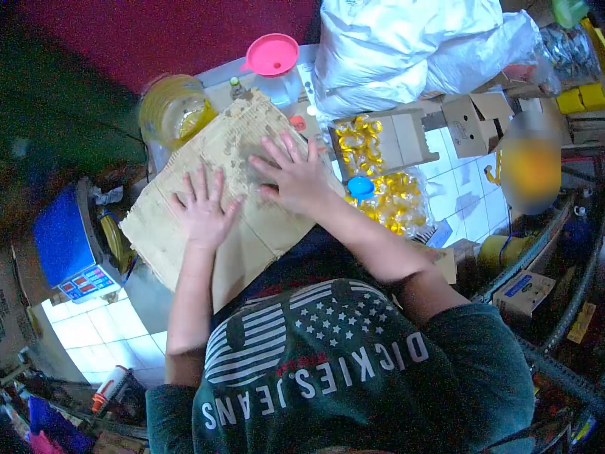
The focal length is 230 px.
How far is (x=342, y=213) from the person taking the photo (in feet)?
1.146

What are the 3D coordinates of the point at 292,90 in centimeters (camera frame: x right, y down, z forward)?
(-2.7, -38.7, 58.1)

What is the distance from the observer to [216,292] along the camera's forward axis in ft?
1.321

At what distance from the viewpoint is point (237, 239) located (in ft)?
1.396

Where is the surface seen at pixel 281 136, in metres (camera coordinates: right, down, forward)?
(-0.038, -0.163, 0.398)

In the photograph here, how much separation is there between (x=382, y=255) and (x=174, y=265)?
1.228 feet

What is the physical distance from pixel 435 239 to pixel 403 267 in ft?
2.483

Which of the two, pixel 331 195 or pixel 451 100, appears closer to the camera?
pixel 331 195

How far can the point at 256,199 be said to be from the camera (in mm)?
424

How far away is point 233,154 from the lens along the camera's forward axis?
0.415m

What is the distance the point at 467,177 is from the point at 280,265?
1.035 meters

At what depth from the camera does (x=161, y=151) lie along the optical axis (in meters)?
0.655

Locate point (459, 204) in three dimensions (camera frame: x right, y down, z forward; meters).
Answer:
(0.758, -0.102, 0.928)

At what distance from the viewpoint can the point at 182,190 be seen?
396 millimetres

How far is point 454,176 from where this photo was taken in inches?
35.76

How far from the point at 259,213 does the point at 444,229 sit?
886 millimetres

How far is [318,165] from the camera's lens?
40.0 cm

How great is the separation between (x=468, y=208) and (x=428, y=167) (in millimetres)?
323

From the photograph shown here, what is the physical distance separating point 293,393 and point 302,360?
0.033 metres
